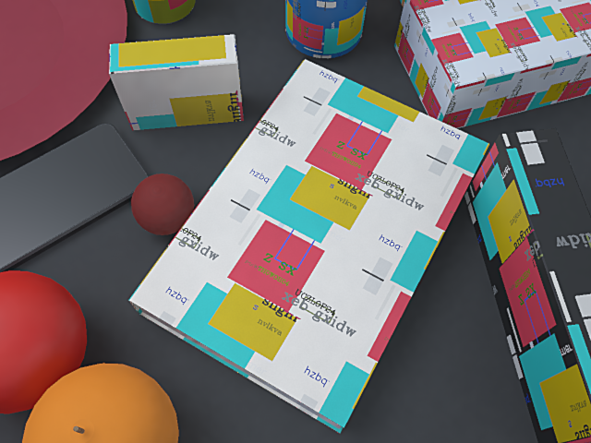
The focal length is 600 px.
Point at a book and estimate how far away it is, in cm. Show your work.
Location: (313, 241)
Opposite edges: (233, 370), (376, 92)
Size in pixels = sqrt((376 - 233)^2 + (370 - 92)^2) = 313 px
Physical size ≈ 22.6 cm
Distance = focal length * physical size / size in pixels = 600 * 22.6 / 313 = 43.3 cm
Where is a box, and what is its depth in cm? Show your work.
Location: (177, 81)
Opposite edges: (116, 87), (238, 77)
Size in pixels = sqrt((238 - 116)^2 + (87 - 77)^2) = 122 px
Physical size ≈ 8.6 cm
Distance = focal length * physical size / size in pixels = 600 * 8.6 / 122 = 42.3 cm
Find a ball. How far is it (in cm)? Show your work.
Location: (162, 204)
Opposite edges: (143, 228), (179, 179)
Size in pixels = sqrt((179 - 143)^2 + (228 - 179)^2) = 61 px
Physical size ≈ 4.1 cm
Distance = focal length * physical size / size in pixels = 600 * 4.1 / 61 = 40.3 cm
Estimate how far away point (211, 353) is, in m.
0.39
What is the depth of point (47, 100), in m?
0.47
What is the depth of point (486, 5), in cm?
45.0
